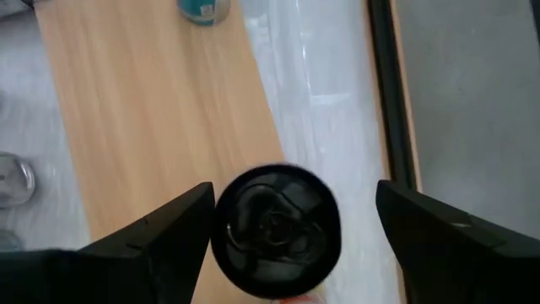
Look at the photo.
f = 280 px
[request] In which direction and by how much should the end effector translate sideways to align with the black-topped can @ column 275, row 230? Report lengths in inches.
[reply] Left: 0.3 inches
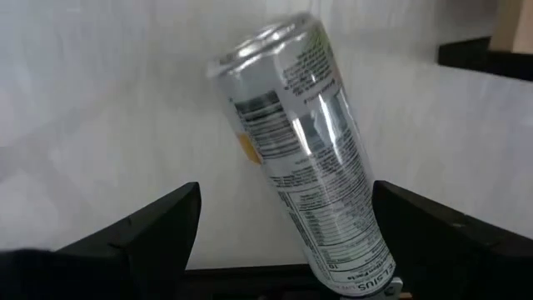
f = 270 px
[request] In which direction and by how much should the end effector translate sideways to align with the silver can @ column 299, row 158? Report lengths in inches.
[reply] Right: 0.2 inches
